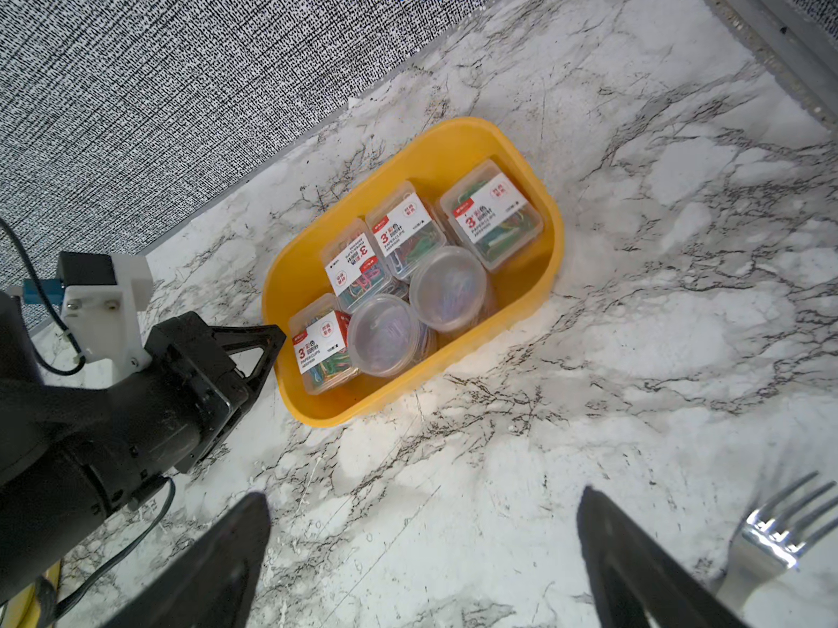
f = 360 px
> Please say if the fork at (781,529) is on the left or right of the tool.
right
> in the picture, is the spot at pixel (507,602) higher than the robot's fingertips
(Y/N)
N
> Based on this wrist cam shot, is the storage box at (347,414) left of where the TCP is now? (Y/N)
Y
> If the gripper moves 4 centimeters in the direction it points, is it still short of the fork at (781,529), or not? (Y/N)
Y
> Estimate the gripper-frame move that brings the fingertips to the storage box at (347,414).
left 6.0 centimeters, then down 9.7 centimeters, then forward 14.7 centimeters
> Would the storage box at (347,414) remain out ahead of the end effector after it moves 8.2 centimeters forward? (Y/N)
Y
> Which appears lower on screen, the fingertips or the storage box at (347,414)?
the fingertips
